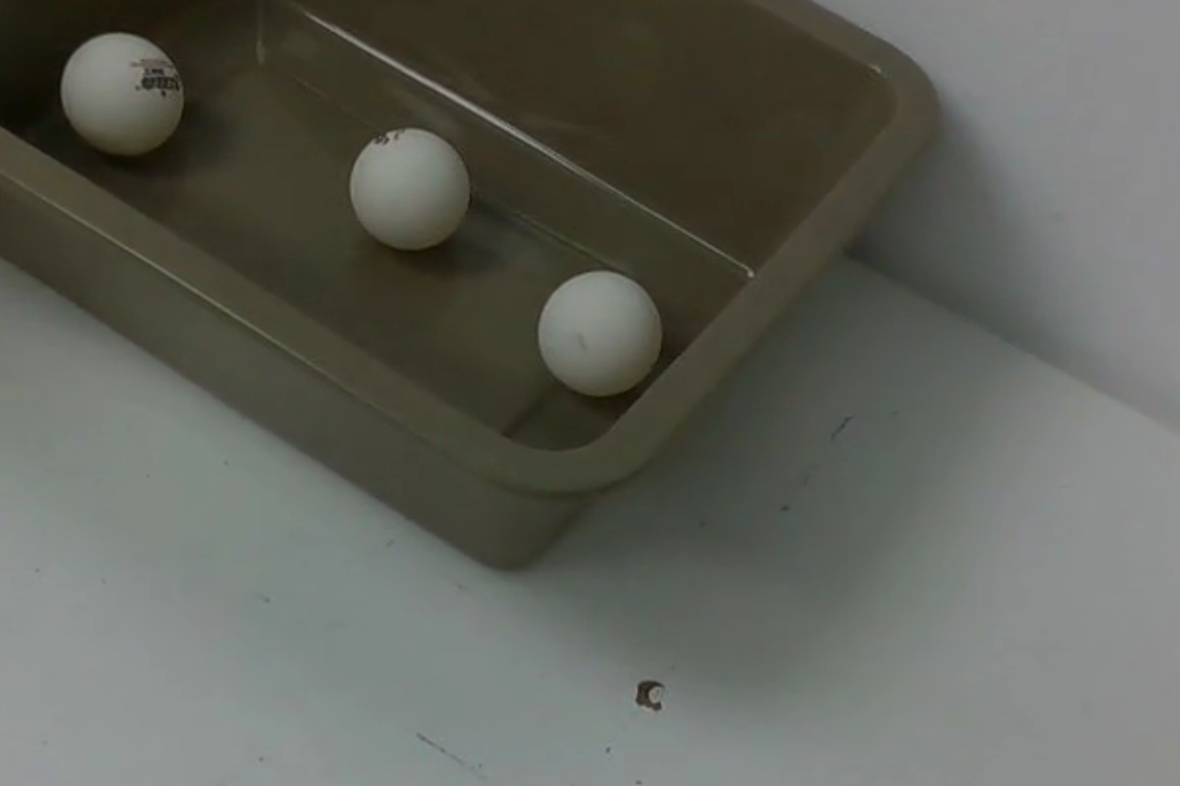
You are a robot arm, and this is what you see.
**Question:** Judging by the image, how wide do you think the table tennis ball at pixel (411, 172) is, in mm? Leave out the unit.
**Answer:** 39

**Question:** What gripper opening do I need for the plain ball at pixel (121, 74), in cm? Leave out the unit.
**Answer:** 3.9

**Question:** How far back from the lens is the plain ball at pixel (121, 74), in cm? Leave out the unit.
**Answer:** 58.6

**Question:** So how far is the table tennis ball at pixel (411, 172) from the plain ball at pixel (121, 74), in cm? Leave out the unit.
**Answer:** 10.0

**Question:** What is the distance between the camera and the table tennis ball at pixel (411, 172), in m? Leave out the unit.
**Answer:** 0.587

